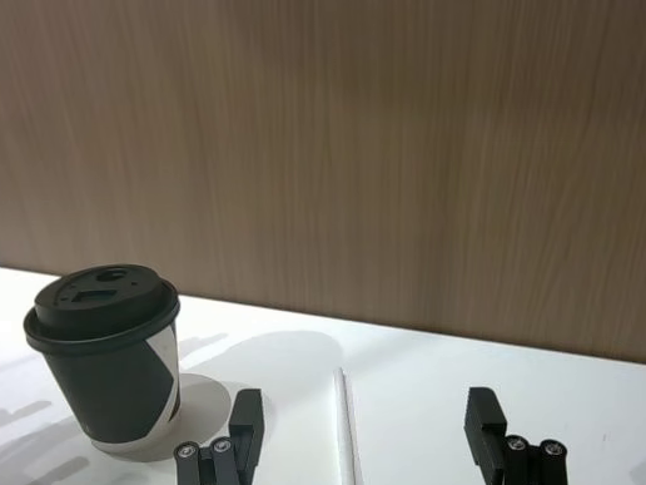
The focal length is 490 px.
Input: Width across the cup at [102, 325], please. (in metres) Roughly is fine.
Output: about 0.08 m
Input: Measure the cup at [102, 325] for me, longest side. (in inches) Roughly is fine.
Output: about 5 in
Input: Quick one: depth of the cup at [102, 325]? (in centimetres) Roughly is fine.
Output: about 27 cm
